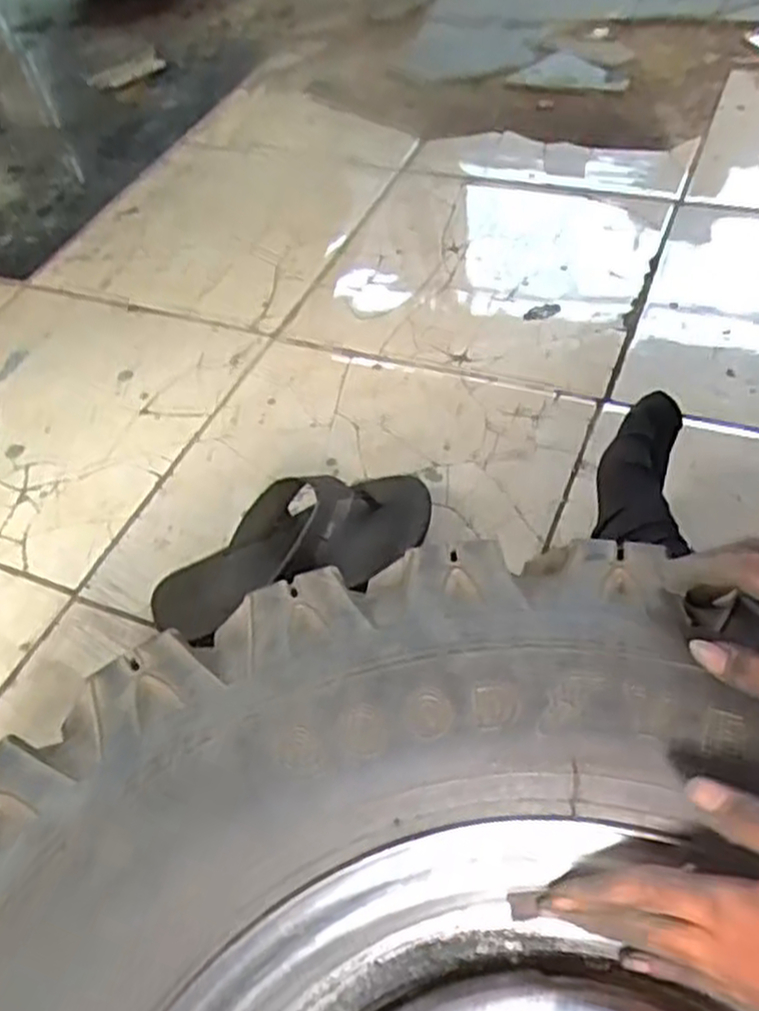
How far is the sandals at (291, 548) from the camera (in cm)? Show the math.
Edge pixels: (151, 597), (430, 499)
Real size ≈ 27.1 cm
Size in pixels = √((430 - 151)² + (597 - 499)²) = 296 px
Focal length ≈ 800 px
Distance from the camera = focal length · real size / size in pixels = 800 · 27.1 / 296 = 73.2 cm
